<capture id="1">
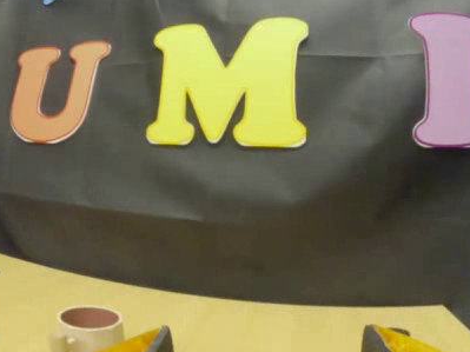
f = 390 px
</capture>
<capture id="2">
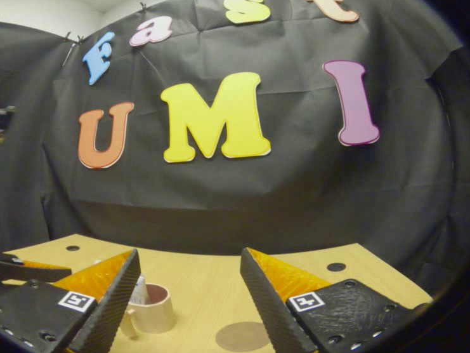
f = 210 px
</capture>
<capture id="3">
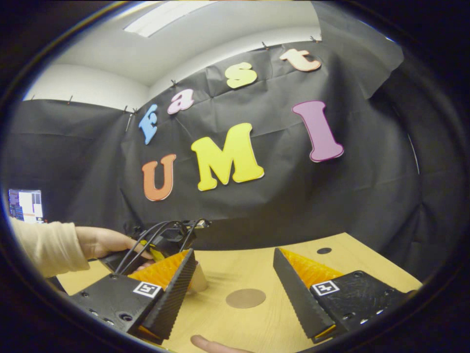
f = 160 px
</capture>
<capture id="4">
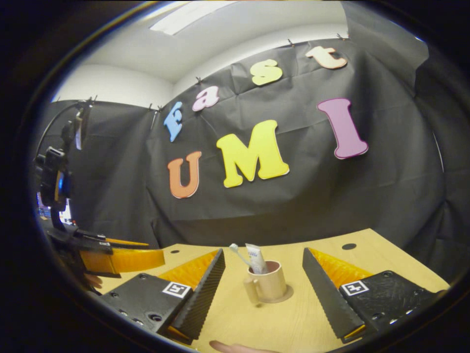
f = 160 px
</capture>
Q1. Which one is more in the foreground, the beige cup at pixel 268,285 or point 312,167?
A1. The beige cup at pixel 268,285

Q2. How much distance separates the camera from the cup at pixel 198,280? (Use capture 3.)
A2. About 327 mm

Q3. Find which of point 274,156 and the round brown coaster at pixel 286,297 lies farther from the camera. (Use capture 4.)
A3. Point 274,156

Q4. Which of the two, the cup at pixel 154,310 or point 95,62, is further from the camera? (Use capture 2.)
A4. Point 95,62

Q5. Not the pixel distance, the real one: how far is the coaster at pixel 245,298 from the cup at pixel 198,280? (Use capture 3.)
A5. About 140 mm

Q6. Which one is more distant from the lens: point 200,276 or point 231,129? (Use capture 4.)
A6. Point 231,129

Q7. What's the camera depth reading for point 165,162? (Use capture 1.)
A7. About 801 mm

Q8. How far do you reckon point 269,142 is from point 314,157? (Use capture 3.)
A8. About 215 mm

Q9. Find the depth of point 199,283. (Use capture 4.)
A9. About 79 mm

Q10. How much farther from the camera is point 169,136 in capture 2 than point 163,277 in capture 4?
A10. 580 mm

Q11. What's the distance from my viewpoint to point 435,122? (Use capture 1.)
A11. About 621 mm

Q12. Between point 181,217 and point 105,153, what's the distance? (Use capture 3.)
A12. About 1019 mm

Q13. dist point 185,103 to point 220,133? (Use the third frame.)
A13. About 475 mm

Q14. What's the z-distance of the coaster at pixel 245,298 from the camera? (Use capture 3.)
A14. About 261 mm

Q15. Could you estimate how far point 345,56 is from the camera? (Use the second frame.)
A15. About 512 mm

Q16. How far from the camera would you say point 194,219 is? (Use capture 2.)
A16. About 614 mm

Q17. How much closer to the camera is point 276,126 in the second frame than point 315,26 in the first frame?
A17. 151 mm

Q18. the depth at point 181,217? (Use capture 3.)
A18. About 785 mm

